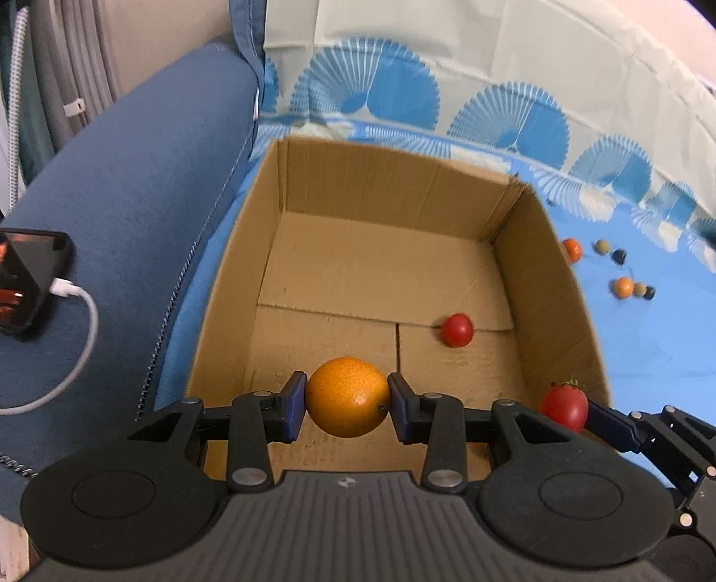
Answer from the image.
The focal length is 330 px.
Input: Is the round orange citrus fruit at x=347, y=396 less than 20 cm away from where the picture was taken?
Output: yes
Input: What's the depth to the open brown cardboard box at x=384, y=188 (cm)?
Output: 34.5 cm
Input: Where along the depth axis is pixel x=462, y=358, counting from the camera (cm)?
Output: 30.5 cm
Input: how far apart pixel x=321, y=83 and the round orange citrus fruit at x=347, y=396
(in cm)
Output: 53.9 cm
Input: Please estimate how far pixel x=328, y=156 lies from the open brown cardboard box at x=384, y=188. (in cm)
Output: 7.0 cm
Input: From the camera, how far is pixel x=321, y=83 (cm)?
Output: 47.8 cm
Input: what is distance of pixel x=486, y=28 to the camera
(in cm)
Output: 39.3 cm
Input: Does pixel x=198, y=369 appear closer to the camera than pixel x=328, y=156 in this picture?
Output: yes
